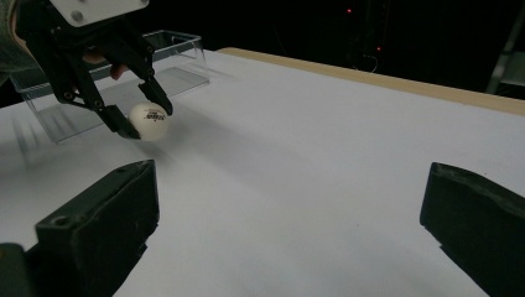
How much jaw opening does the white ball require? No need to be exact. 0.03 meters
